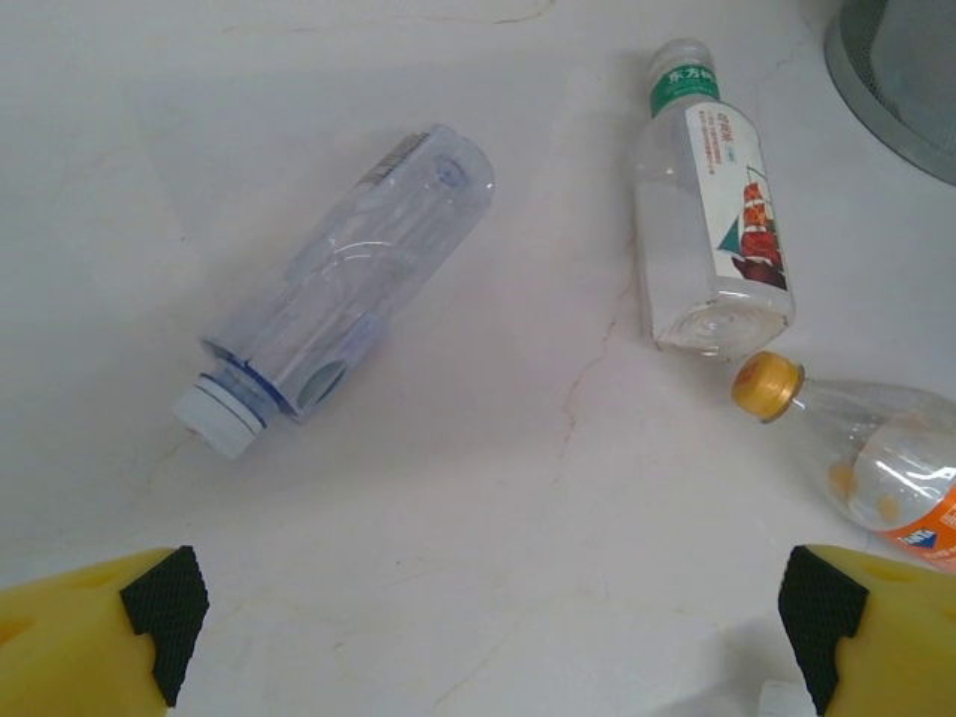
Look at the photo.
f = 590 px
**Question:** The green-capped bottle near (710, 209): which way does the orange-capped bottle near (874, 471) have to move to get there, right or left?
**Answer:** Left.

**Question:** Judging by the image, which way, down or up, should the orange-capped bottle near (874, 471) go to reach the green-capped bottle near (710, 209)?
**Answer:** Up.

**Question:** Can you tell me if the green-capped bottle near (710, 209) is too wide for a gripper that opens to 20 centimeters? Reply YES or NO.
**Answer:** NO.

